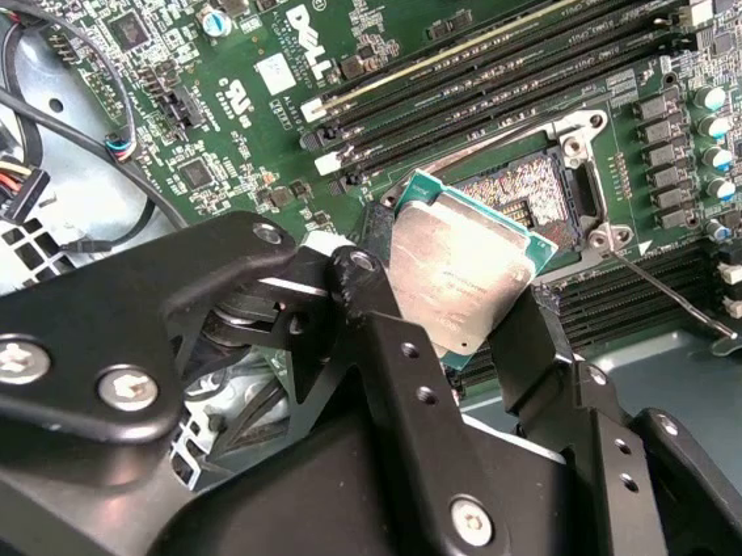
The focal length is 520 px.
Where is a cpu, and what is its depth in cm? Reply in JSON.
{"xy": [460, 277], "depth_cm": 14.3}
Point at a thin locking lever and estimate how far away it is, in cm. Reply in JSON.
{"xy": [671, 294], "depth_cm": 21.5}
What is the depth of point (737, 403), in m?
0.224
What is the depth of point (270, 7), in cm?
19.5
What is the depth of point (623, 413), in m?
0.114
